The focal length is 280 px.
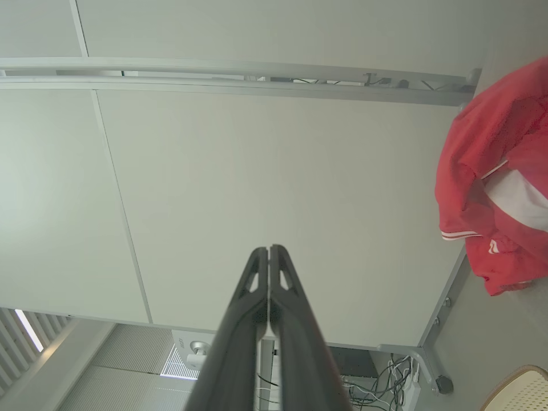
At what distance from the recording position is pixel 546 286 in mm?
277

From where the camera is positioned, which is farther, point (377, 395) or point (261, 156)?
point (377, 395)

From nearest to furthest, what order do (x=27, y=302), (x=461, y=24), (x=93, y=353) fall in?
1. (x=461, y=24)
2. (x=27, y=302)
3. (x=93, y=353)

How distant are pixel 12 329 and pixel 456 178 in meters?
2.763

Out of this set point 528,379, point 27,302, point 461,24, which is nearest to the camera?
point 528,379

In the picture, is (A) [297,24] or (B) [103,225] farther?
(B) [103,225]

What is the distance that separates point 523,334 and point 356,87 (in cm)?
78.2

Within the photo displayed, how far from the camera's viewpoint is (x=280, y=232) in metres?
0.929

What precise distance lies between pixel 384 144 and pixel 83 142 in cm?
85.4

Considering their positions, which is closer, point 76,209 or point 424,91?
point 424,91

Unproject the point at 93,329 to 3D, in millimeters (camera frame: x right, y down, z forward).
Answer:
(-1766, 1210, 2569)

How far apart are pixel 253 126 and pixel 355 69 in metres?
0.295

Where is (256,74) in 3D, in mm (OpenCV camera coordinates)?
(-47, -333, 740)

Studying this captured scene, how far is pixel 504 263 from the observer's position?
0.288 metres

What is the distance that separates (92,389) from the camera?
7.396ft

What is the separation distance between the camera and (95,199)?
878mm

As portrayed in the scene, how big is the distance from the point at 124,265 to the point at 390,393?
154.8cm

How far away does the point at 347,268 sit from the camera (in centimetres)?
97.3

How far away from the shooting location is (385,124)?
772mm

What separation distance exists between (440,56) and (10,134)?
1187 millimetres

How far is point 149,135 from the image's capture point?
0.810 metres

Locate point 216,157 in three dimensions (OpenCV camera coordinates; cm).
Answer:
(-17.1, -13.9, 83.5)

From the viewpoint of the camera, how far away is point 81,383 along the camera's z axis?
2.298 meters
